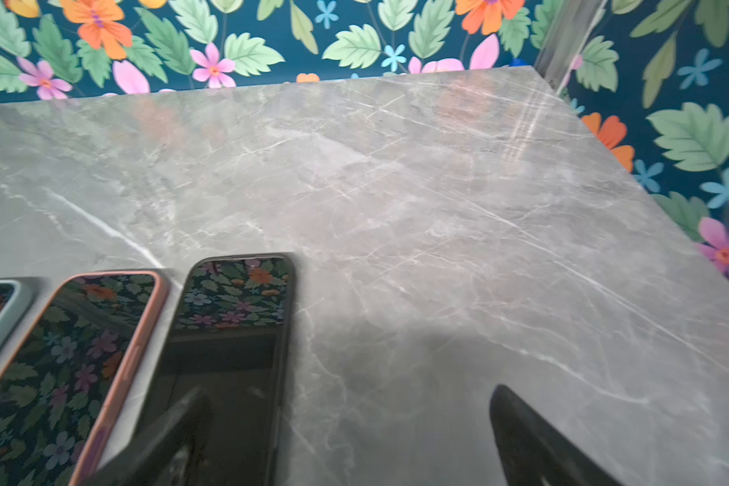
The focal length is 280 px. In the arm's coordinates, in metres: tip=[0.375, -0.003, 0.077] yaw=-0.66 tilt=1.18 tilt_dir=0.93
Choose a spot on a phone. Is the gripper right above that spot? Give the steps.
Phone: at (226, 347)
Going straight down, the gripper lands at: (351, 432)
Error right in the picture ≈ -0.071 m
Error up in the picture ≈ 0.039 m
Picture right, in the arm's axes = (cos(yaw), sin(yaw)) = (cos(-0.66), sin(-0.66)) = (0.790, -0.613)
Picture up, in the arm's axes = (-sin(yaw), cos(yaw)) = (0.613, 0.790)
Move = error right · picture right + error up · picture up = -0.071 · (0.790, -0.613) + 0.039 · (0.613, 0.790) = (-0.032, 0.074) m
New position = tip + move = (0.375, -0.003) + (-0.032, 0.074) = (0.343, 0.071) m
Length of the move = √((-0.032)² + 0.074²) = 0.081 m
Lined up (within 0.02 m)? 0.081 ≥ 0.02, so no
